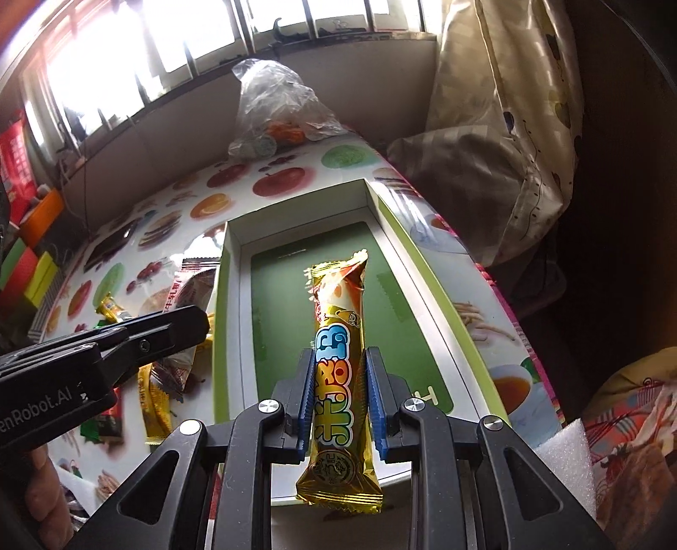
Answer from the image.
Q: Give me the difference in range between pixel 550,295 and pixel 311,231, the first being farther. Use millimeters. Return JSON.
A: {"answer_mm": 249}
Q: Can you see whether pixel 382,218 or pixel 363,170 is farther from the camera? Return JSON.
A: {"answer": "pixel 363,170"}
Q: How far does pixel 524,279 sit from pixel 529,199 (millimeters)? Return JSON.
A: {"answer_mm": 206}
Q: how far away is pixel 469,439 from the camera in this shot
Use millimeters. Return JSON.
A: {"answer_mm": 63}
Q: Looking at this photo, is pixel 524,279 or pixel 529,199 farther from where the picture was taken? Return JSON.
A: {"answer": "pixel 524,279"}
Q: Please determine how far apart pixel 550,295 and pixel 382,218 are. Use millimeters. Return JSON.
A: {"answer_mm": 583}
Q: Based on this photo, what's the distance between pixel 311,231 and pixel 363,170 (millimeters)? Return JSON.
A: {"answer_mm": 139}
